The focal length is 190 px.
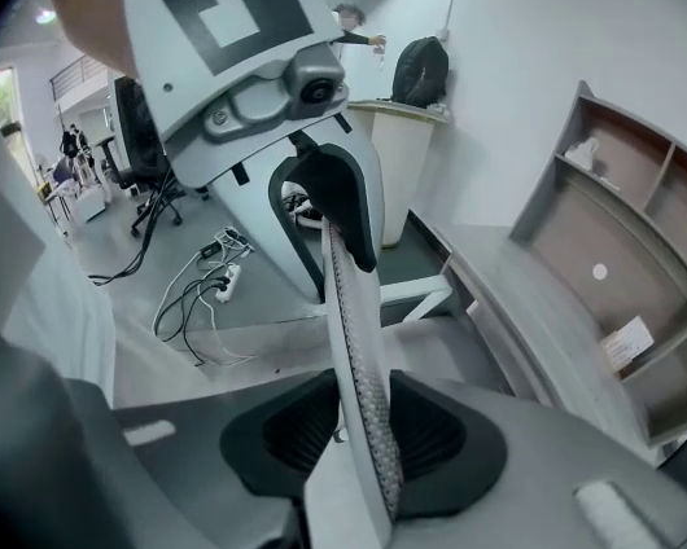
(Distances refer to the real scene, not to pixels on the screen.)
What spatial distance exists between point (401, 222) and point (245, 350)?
3.441ft

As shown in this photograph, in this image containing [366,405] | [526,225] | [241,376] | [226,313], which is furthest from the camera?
[241,376]

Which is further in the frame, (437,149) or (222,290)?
(437,149)

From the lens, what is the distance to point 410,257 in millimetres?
1132

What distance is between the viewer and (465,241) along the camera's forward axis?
506 millimetres

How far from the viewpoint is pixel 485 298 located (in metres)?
0.41

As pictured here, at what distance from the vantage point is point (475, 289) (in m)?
0.45

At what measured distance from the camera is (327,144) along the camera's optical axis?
9.8 centimetres

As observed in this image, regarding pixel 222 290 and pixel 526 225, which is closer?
pixel 526 225

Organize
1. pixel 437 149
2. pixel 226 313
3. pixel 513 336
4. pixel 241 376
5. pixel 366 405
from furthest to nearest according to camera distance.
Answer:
1. pixel 437 149
2. pixel 241 376
3. pixel 226 313
4. pixel 513 336
5. pixel 366 405

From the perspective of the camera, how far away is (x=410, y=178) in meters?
0.88

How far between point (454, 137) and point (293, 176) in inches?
46.22

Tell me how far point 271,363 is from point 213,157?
40.17 inches

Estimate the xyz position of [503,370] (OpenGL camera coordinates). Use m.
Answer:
(0.665, -0.415, -0.619)

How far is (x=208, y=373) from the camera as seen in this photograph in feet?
2.73

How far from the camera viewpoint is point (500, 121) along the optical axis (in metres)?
0.56

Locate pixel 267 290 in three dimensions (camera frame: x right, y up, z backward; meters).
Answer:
(-0.347, -0.074, -0.874)

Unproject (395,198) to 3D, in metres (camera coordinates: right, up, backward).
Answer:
(0.267, 0.394, -0.949)

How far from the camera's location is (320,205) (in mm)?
147

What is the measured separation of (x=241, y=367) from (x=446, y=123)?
173.1 centimetres

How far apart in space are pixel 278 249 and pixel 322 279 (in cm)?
3.2

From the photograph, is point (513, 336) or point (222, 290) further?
point (222, 290)

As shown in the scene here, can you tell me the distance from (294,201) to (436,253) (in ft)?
3.18
